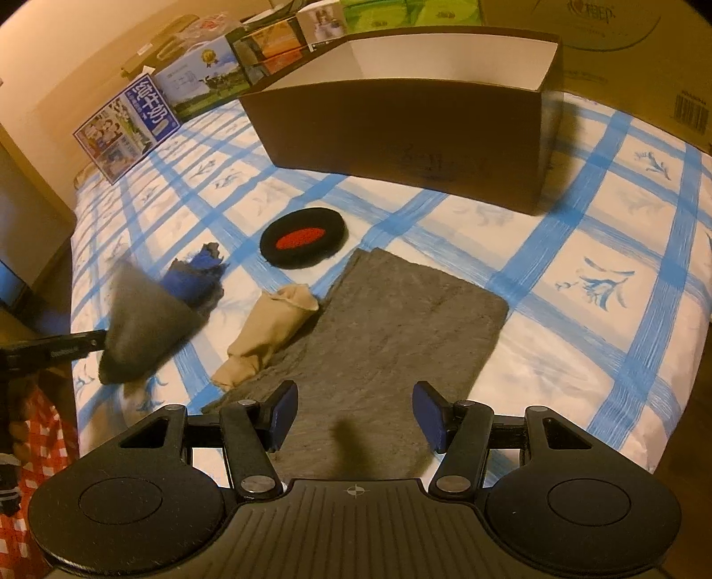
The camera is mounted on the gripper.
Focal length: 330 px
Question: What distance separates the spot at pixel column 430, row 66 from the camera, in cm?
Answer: About 39.7 cm from the camera.

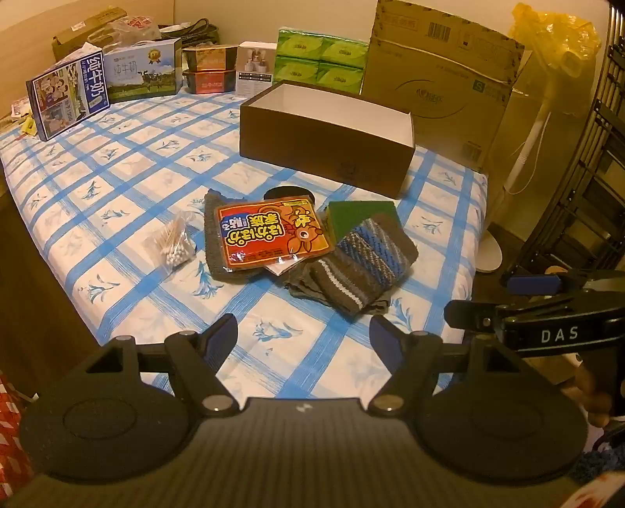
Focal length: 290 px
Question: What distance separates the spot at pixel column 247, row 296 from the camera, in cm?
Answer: About 36.8 cm from the camera.

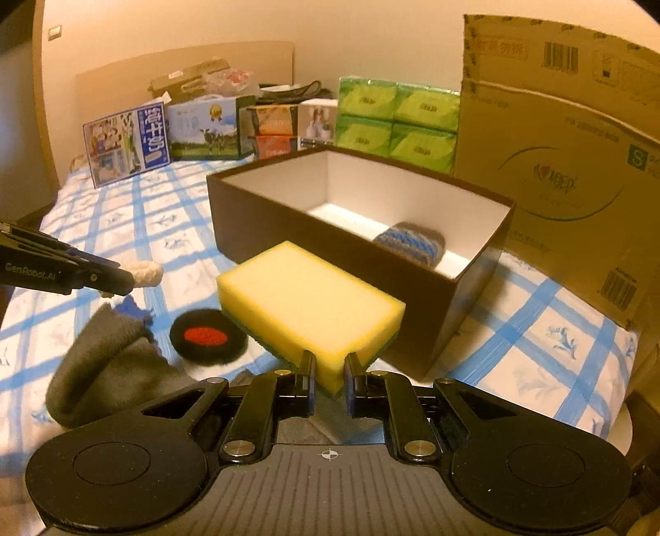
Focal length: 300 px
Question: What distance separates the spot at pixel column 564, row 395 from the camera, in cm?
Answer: About 23.8 cm from the camera.

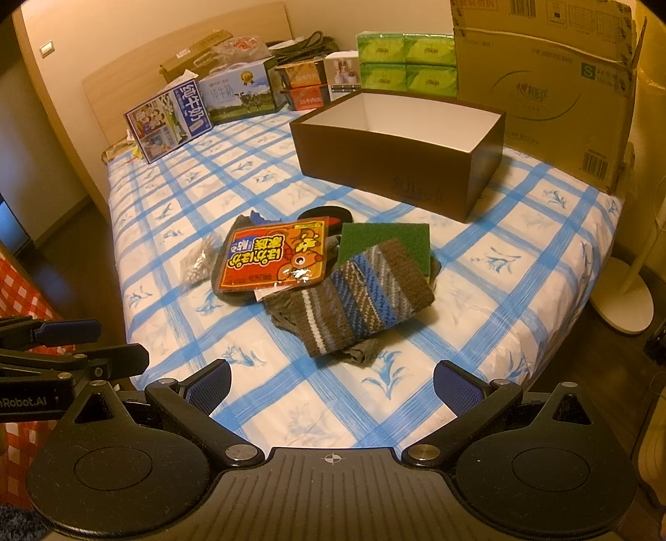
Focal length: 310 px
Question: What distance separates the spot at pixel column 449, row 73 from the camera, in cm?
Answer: About 57.7 cm from the camera.

